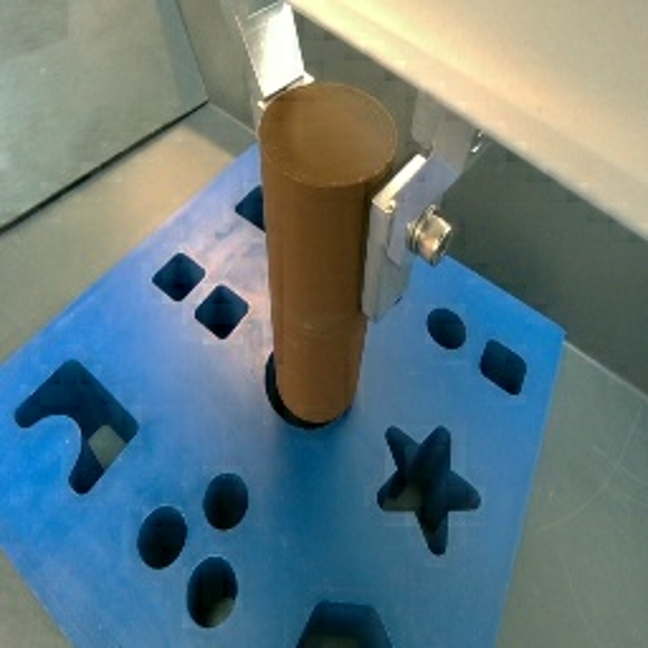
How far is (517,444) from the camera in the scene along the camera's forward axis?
0.620 feet

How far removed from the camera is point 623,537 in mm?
222

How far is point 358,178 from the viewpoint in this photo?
0.102 meters

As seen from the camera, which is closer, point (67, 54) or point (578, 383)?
point (578, 383)

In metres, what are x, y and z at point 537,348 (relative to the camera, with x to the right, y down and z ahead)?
(0.124, 0.010, 0.220)

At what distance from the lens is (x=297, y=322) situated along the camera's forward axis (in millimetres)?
134

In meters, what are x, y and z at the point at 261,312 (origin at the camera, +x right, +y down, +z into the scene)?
(-0.030, -0.005, 0.217)

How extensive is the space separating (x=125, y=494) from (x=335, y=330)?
10.4 cm

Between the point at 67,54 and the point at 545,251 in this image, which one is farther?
the point at 67,54

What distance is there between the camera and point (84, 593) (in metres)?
0.144

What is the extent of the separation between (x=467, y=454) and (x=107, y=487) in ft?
0.523

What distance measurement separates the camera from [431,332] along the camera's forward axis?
0.770 ft

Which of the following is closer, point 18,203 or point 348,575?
point 348,575

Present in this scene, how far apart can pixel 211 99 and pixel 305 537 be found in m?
0.364

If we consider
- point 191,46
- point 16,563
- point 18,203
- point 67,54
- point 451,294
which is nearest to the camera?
point 16,563

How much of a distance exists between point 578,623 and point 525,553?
0.103 ft

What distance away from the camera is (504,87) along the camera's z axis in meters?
0.071

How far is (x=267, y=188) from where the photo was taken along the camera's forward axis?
11.3 cm

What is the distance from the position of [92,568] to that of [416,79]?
0.165m

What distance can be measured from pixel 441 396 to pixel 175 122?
1.086 feet

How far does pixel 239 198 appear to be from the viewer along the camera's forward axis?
10.31 inches

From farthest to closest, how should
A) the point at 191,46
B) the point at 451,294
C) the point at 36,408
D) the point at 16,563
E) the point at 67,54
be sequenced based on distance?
the point at 191,46 → the point at 67,54 → the point at 451,294 → the point at 36,408 → the point at 16,563

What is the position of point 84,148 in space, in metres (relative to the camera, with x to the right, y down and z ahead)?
(-0.200, -0.114, 0.337)
